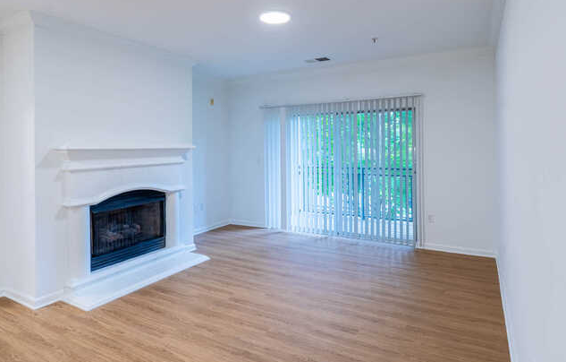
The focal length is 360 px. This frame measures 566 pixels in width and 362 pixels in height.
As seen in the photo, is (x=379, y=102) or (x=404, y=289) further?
(x=379, y=102)

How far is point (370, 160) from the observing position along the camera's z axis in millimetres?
4991

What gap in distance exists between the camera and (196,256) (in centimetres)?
444

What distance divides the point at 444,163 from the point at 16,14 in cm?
479

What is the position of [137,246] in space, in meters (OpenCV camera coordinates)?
(-1.64, 0.74, 4.02)

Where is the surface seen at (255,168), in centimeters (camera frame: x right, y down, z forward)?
(-48, -21, 616)

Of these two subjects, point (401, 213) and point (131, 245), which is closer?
point (131, 245)

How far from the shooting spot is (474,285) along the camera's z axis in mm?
3503

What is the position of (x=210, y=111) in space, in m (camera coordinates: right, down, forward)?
(-1.19, -1.14, 5.88)

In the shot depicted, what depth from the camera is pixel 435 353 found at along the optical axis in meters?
2.35

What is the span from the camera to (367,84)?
5.05 m

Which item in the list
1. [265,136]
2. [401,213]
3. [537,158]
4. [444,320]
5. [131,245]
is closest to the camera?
[537,158]

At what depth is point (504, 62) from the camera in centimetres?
282

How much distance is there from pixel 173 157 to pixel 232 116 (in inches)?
84.4

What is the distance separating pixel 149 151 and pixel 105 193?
702mm

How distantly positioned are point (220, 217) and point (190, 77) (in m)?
2.50

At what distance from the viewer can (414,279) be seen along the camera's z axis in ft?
12.1

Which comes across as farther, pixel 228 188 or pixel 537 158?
pixel 228 188

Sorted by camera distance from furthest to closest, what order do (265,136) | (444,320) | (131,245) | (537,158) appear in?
(265,136), (131,245), (444,320), (537,158)

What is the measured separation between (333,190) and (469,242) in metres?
1.91

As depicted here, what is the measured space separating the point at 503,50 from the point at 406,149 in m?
1.97

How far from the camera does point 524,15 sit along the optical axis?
5.52 feet

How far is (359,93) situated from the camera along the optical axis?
5103mm
